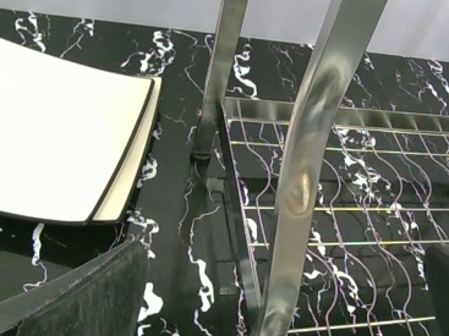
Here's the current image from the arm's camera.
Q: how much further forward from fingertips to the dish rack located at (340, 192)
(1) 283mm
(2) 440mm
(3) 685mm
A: 1
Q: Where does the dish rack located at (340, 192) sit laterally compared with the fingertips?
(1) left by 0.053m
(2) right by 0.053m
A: 2
